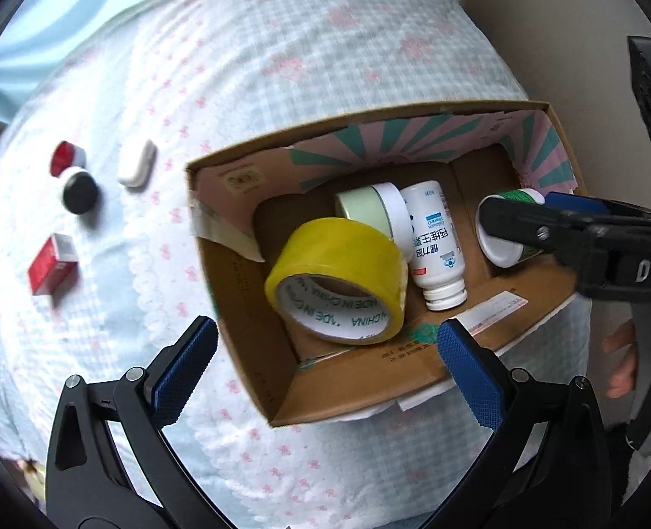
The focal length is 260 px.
The distance between the lens and point (x=335, y=268) is 0.142 m.
Point (x=216, y=132) appears at a camera distance of 0.231 m.
The distance between the camera and point (x=400, y=365) comes out to 0.164 m.
Point (x=397, y=238) has a depth from the camera of 0.170 m.
The camera sees point (x=436, y=124) at a depth of 0.158 m.
The actual distance between point (x=436, y=124) and point (x=335, y=268) is close to 0.129 m.
The depth of point (x=460, y=258) is 0.193 m.
